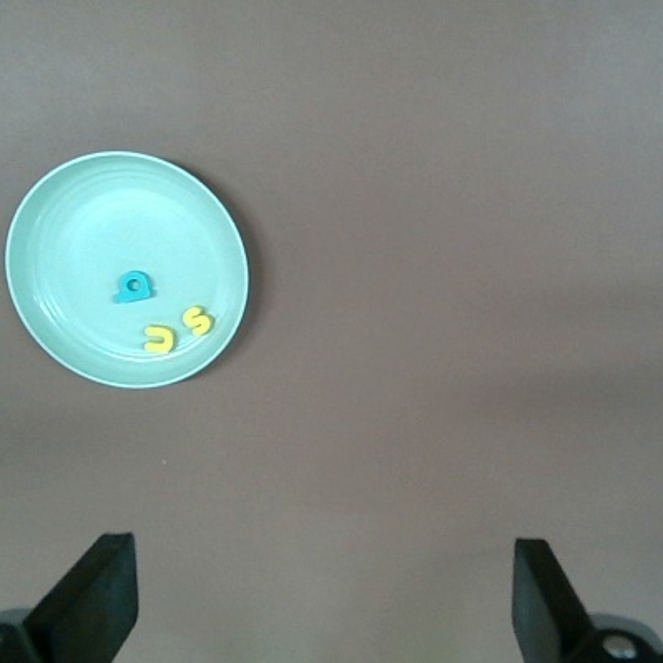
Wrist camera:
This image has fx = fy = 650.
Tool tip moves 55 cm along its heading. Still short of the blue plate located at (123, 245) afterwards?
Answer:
nope
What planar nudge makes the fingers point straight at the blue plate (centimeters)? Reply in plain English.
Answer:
19.7 cm left and 7.7 cm up, roughly.
